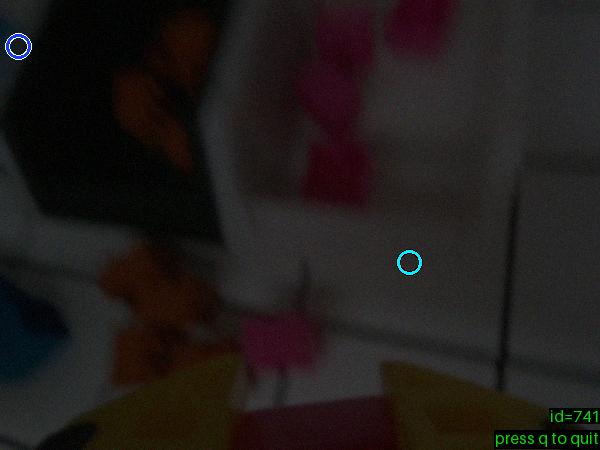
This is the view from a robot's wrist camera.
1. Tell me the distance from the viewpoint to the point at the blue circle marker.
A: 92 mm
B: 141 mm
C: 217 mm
C
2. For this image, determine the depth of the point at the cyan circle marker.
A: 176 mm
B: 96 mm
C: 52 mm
A
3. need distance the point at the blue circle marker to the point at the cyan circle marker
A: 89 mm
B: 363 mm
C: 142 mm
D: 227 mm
D
